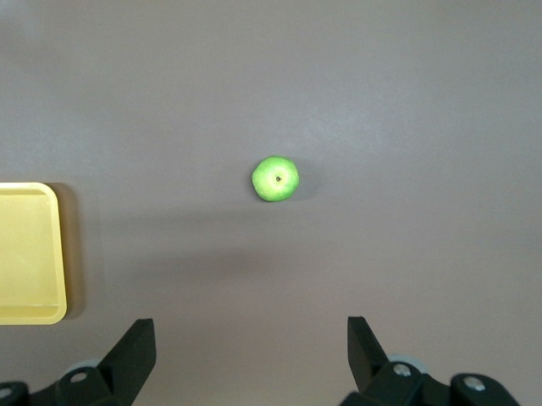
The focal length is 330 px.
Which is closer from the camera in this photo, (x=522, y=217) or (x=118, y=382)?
(x=118, y=382)

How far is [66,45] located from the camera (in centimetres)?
57.1

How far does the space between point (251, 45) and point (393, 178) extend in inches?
13.35

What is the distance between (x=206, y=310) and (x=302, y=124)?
390 mm

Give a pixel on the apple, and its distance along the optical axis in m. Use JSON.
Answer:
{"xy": [275, 178], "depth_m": 0.525}

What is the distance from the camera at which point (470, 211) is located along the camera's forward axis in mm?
585

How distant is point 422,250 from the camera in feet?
1.956

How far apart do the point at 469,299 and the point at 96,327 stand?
71.2 centimetres

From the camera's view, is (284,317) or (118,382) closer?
(118,382)

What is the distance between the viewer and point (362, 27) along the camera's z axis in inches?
21.77

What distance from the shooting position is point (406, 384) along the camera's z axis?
0.097 m

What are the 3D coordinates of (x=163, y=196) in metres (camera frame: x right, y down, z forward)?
(-0.200, -0.014, 0.598)

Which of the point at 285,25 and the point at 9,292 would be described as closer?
the point at 285,25

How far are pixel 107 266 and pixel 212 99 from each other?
14.55 inches

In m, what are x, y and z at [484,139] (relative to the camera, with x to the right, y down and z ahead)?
(0.371, -0.113, 0.569)

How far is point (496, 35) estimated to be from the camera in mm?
548

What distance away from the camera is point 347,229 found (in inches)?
23.45

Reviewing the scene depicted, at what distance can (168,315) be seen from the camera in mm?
625
